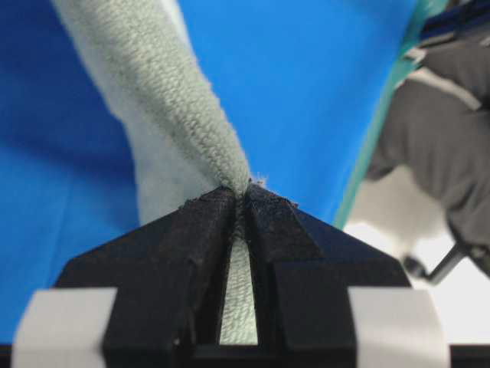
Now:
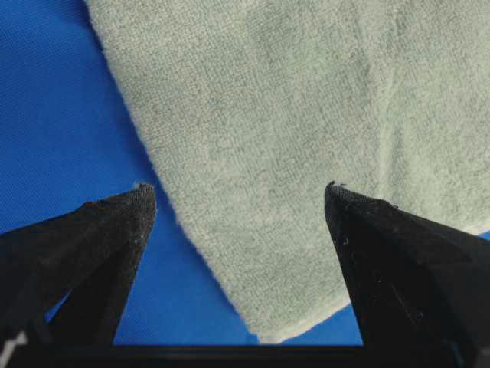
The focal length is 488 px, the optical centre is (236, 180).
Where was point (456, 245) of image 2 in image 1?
on the gripper
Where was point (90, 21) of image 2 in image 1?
out of view
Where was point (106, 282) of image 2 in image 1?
on the gripper
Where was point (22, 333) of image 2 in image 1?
on the gripper
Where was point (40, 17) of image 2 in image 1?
out of view
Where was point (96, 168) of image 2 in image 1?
out of view
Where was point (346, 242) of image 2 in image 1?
on the gripper
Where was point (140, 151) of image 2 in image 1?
out of view
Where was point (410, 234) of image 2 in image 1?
on the gripper
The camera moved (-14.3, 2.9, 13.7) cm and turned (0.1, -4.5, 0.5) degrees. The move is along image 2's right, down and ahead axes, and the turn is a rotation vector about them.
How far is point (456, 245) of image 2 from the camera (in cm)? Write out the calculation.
Match in image 1: it moves with the camera, so can't triangulate
Depth ≈ 10.3 cm
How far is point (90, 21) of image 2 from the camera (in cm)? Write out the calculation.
Match in image 1: out of view, so can't triangulate
Depth ≈ 23.9 cm
